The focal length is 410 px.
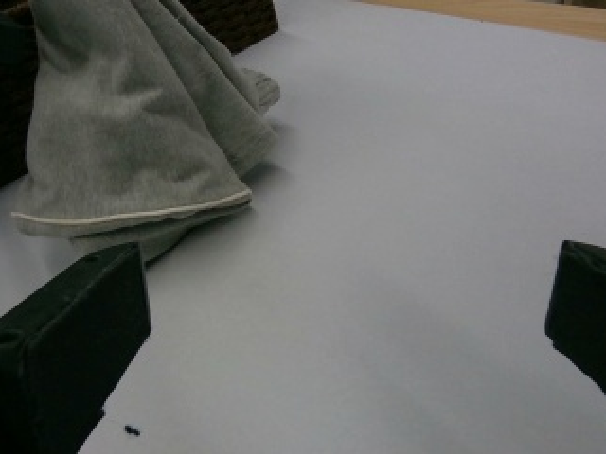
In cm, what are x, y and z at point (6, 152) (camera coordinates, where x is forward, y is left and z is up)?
(37.9, 27.3, 6.9)

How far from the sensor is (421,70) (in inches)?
14.12

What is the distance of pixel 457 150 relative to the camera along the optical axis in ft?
0.920

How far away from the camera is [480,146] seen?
0.912 feet

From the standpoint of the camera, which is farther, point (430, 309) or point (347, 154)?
point (347, 154)

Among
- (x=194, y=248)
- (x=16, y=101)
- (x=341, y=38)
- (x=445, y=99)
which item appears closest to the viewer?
(x=194, y=248)

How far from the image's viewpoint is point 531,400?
169mm

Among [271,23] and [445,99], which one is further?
[271,23]

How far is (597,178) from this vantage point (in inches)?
9.32

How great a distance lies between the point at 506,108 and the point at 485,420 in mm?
224

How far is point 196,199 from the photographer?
0.259 meters

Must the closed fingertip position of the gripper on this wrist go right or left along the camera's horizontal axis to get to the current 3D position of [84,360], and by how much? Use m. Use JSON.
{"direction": "left", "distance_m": 0.047}

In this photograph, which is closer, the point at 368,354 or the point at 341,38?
the point at 368,354

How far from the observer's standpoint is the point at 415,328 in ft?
0.666

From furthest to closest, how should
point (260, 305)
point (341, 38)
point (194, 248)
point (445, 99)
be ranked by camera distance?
point (341, 38) → point (445, 99) → point (194, 248) → point (260, 305)

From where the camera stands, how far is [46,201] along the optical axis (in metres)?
0.245

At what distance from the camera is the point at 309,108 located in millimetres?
359

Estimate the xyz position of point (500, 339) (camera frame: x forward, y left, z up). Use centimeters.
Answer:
(18.9, -9.2, -5.2)

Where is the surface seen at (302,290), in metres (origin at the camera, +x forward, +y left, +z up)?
(0.234, 0.000, -0.036)

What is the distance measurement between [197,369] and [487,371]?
0.142 meters

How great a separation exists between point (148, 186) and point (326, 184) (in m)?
0.117

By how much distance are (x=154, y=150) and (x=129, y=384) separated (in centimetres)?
13.3

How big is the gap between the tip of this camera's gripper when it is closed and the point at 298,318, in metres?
0.119

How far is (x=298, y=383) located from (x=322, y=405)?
0.016 metres

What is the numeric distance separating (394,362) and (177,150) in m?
0.173

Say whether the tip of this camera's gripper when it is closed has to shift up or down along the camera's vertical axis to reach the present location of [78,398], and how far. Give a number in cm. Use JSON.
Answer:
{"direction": "down", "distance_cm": 2.2}

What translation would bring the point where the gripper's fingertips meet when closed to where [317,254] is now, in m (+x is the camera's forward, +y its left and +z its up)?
(0.137, 0.002, -0.010)
